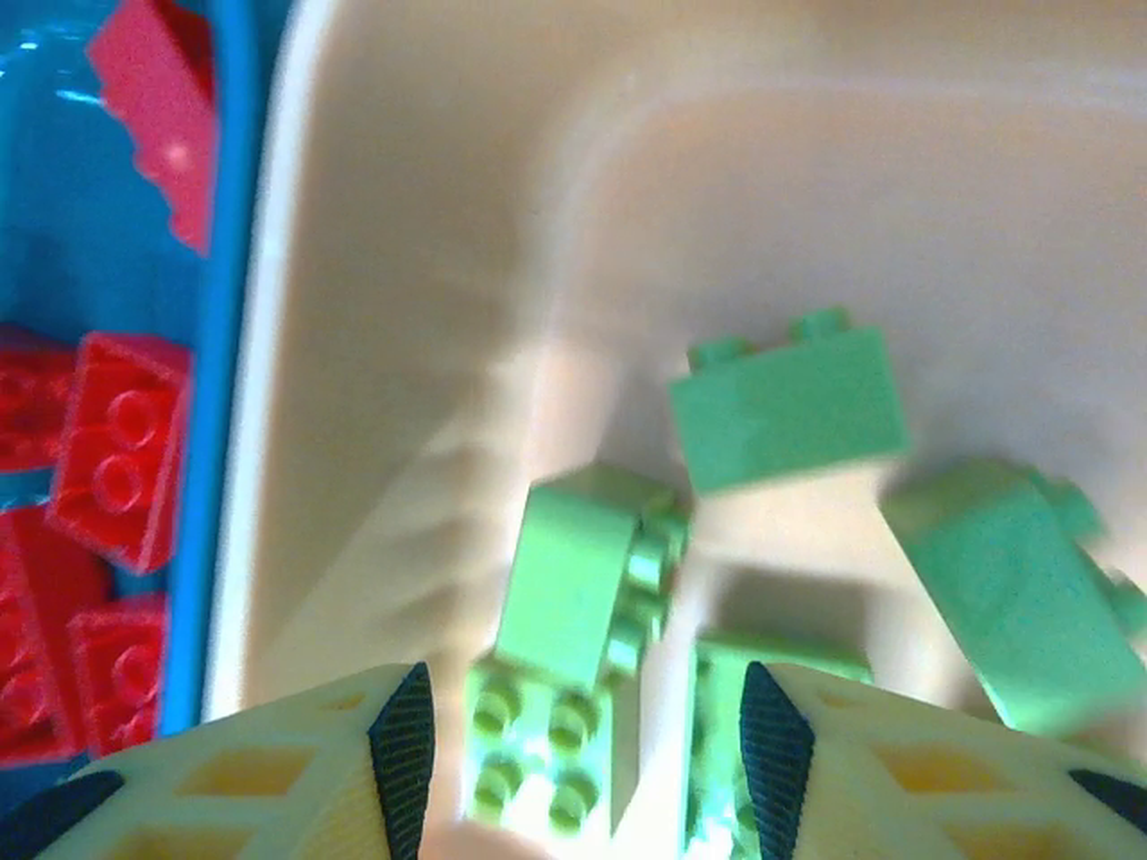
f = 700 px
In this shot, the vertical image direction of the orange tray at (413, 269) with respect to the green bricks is up.
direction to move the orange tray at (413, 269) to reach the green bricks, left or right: right
